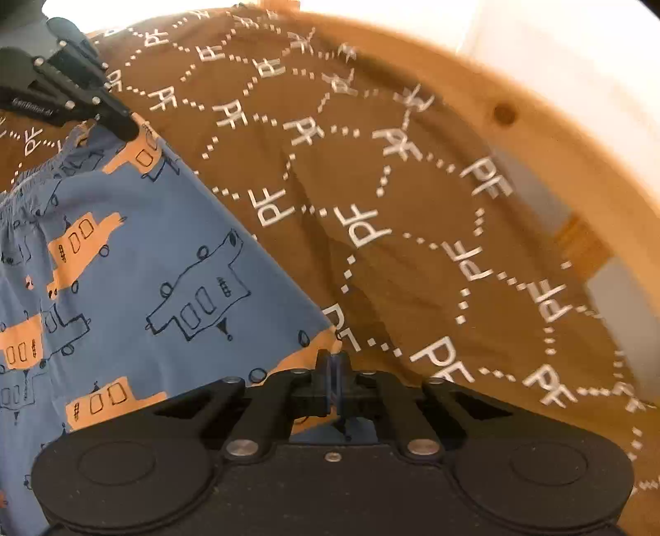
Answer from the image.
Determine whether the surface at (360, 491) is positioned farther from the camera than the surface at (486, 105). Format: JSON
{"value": false}

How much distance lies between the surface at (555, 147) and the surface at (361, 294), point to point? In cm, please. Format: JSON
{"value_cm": 19}

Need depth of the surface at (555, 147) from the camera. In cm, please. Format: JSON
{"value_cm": 18}

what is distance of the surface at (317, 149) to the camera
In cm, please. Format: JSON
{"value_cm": 23}

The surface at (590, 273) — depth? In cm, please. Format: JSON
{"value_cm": 19}

